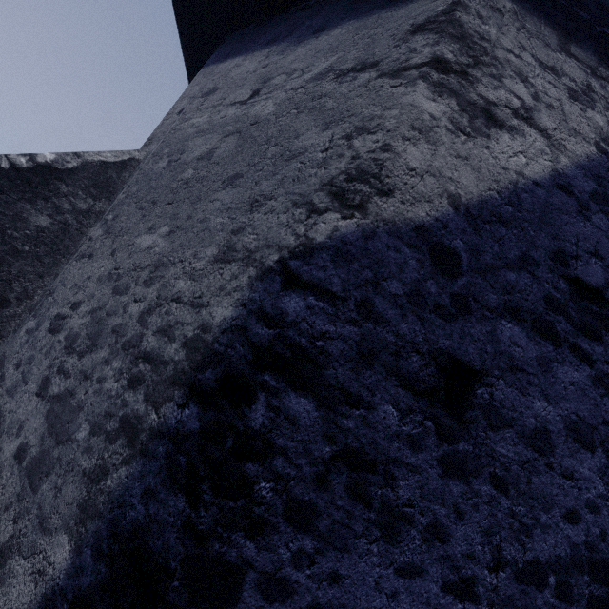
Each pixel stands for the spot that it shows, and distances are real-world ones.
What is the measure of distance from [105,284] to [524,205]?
3131 mm

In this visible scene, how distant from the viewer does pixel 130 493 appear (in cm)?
147

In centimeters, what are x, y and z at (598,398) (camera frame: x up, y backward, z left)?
(-53, -174, -167)

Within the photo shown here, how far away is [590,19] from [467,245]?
235cm

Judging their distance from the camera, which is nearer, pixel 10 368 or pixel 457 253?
pixel 457 253

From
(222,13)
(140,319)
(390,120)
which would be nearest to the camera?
(390,120)

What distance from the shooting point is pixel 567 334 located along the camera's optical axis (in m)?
1.78

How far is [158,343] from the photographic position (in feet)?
6.20

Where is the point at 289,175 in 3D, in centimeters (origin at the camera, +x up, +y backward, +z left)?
(88, -207, 10)

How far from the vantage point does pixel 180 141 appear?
10.6 ft

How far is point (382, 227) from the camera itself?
5.46 ft

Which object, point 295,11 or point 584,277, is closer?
point 584,277

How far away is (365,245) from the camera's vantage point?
64.0 inches

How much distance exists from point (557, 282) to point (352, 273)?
51.0 inches

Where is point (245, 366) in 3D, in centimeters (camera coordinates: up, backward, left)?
(-31, -151, 30)

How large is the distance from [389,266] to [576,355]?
4.03 feet

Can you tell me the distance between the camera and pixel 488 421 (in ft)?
5.18

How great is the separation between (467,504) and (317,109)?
267cm

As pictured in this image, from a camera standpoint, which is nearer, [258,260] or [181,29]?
[258,260]

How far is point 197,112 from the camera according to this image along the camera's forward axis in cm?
338

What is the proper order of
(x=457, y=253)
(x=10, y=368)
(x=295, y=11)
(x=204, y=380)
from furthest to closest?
(x=295, y=11)
(x=10, y=368)
(x=457, y=253)
(x=204, y=380)

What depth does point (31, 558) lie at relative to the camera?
5.13ft

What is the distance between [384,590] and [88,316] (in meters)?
2.60
